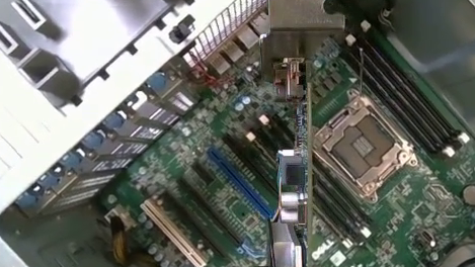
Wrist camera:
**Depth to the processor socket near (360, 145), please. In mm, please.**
Roughly 401 mm from the viewpoint.

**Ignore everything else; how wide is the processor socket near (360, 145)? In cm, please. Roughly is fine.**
Somewhere near 7 cm.

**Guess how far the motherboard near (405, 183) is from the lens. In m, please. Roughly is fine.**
Looks like 0.40 m.

